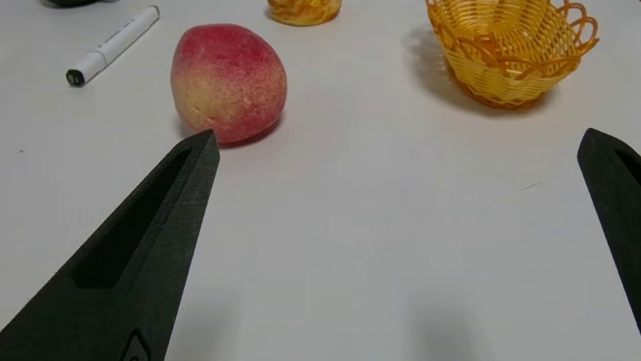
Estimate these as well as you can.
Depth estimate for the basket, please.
41.1 cm
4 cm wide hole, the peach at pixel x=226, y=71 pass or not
No
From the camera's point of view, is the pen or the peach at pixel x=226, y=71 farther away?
The pen
